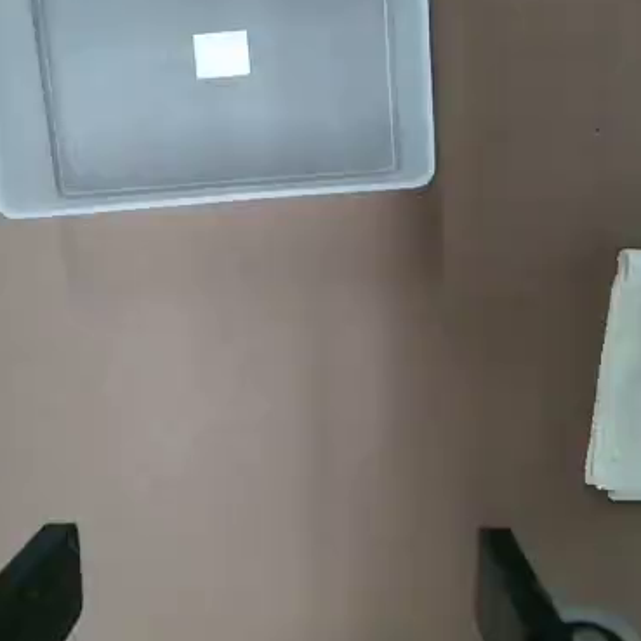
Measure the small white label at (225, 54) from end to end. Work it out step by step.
Real span ≈ 4.7 cm
Edge pixels: (194, 57), (250, 52)
Span in the image = √((250 - 194)² + (57 - 52)²) = 56 px
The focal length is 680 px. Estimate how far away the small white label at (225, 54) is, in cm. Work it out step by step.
Distance from the camera = focal length × real span / span in the image = 680 × 4.7 / 56 = 57.1 cm
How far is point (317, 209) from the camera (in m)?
0.593
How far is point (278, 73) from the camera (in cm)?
57.3
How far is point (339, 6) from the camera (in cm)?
56.4
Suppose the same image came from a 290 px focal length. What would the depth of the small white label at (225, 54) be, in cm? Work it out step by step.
Distance from the camera = focal length × real span / span in the image = 290 × 4.7 / 56 = 24.3 cm
